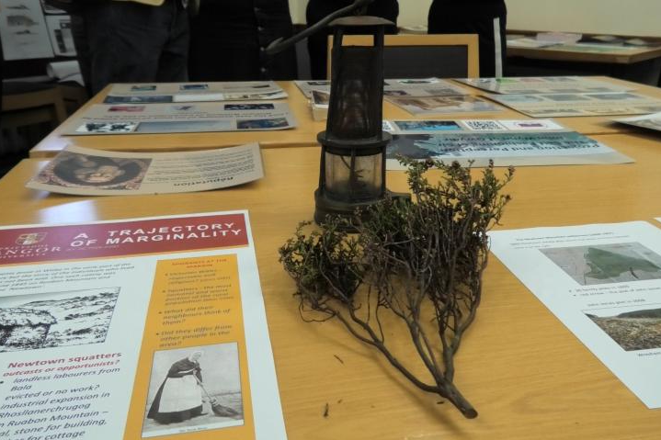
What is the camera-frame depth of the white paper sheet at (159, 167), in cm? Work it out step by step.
Edges: (38, 170), (264, 169)
Actual size across the line of sight ≈ 35.3 cm
Size in the image = √((264 − 38)² + (170 − 169)²) = 226 px
Focal length ≈ 510 px
Depth = focal length × actual size / size in the image = 510 × 35.3 / 226 = 79.7 cm
